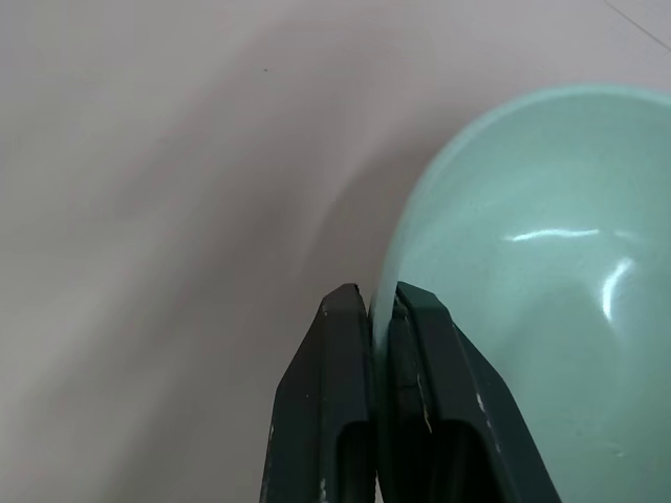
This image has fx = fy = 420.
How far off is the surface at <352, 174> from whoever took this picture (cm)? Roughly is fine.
roughly 14 centimetres
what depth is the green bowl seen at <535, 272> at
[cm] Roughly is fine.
roughly 12 centimetres
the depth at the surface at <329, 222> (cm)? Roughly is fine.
roughly 14 centimetres
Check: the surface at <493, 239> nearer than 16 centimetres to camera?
yes
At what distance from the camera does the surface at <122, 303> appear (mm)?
roughly 127 millimetres
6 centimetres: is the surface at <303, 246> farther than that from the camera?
yes
